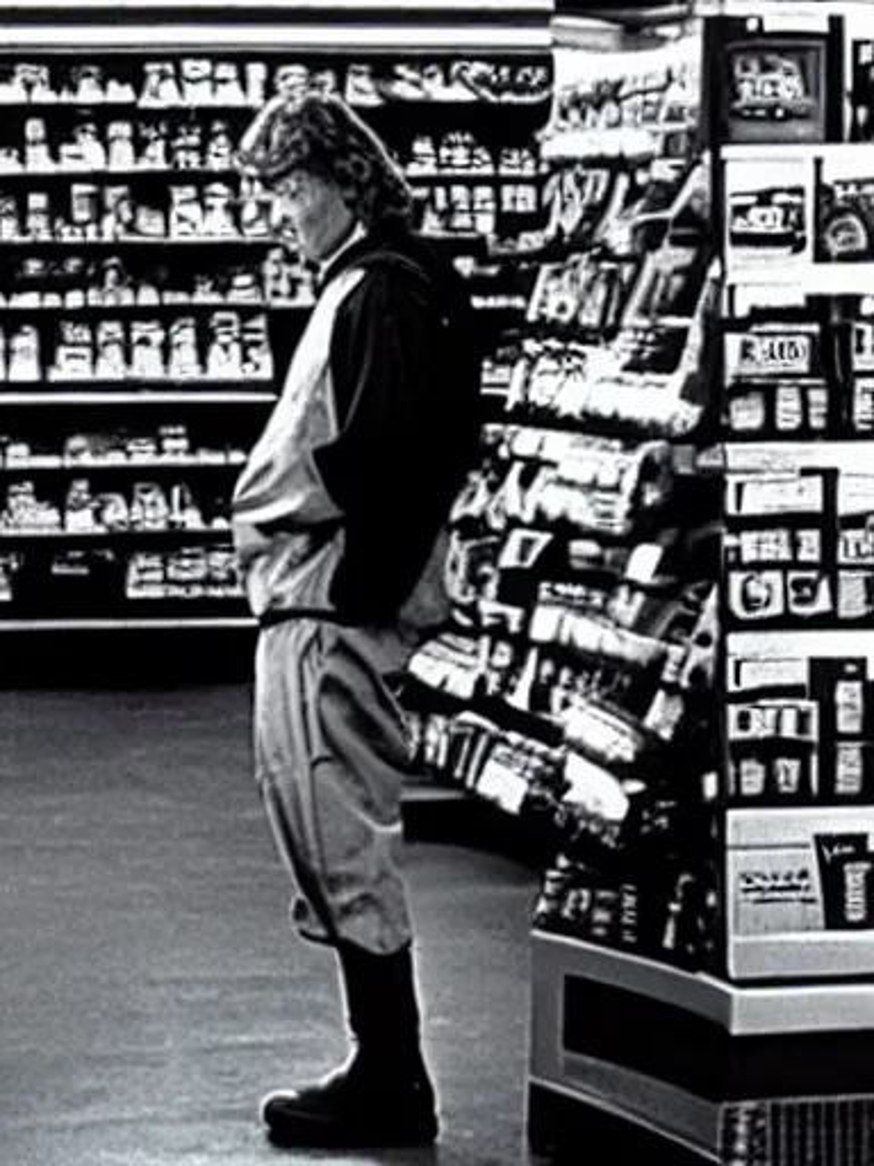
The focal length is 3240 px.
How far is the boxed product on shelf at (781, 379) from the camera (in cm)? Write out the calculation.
Edges: (722, 381), (838, 381)
True size ≈ 17.7 cm
Size in the image = 838 - 722 = 116 px
Depth = focal length × true size / size in the image = 3240 × 17.7 / 116 = 494.4 cm
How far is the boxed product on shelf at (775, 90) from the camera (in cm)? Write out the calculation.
Edges: (721, 90), (829, 90)
True size ≈ 16.5 cm
Size in the image = 829 - 721 = 108 px
Depth = focal length × true size / size in the image = 3240 × 16.5 / 108 = 495.0 cm
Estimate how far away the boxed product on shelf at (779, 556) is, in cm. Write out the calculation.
Edges: (770, 471), (770, 623)
True size ≈ 23.3 cm
Size in the image = 623 - 471 = 152 px
Depth = focal length × true size / size in the image = 3240 × 23.3 / 152 = 496.7 cm
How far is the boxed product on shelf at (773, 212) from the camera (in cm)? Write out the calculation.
Edges: (767, 157), (767, 267)
True size ≈ 16.7 cm
Size in the image = 267 - 157 = 110 px
Depth = focal length × true size / size in the image = 3240 × 16.7 / 110 = 491.9 cm
